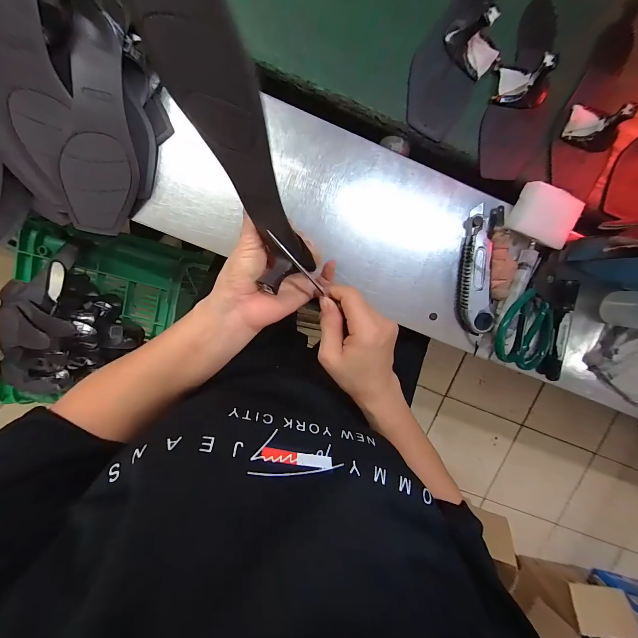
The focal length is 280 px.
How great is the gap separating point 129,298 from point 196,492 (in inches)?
21.22

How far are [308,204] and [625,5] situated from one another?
0.479 metres

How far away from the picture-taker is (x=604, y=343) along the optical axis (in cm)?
40.8

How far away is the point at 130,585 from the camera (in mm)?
139

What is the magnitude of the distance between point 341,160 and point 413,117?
0.375ft

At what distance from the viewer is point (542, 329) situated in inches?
15.19

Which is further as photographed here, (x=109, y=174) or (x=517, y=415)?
(x=517, y=415)

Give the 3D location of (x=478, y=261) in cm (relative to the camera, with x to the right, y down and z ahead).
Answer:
(20.4, -7.4, 35.7)

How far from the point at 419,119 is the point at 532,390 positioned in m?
1.260

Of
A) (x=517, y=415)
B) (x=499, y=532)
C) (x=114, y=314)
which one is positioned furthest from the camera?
(x=517, y=415)

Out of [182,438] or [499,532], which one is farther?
[499,532]

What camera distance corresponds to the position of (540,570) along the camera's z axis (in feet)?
3.907

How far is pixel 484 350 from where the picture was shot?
15.70 inches

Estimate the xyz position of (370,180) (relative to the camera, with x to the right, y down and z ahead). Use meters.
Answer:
(0.066, -0.177, 0.356)

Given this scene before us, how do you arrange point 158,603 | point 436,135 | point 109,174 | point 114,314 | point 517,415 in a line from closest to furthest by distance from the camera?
point 158,603
point 109,174
point 436,135
point 114,314
point 517,415

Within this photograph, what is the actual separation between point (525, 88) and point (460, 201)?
0.522 feet

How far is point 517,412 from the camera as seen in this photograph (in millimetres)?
1192

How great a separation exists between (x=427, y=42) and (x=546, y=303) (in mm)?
368

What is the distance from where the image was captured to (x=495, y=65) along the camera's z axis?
13.99 inches

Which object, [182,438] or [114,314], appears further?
[114,314]

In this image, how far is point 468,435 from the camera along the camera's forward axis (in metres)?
1.365

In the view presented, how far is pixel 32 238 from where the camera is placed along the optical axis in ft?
1.805

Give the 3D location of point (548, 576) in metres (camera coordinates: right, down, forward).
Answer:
(0.982, 1.099, 1.197)
